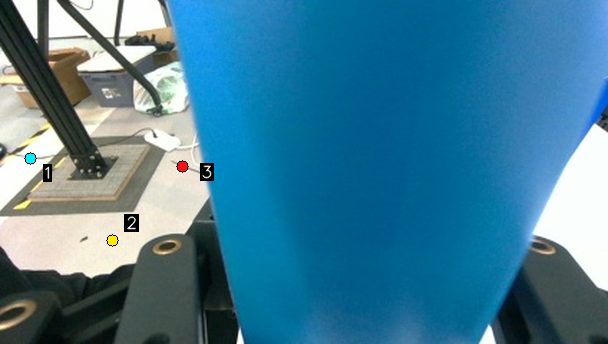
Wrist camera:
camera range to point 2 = 1.24 meters
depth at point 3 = 1.62 meters
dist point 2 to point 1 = 0.99 meters
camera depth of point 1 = 1.75 meters
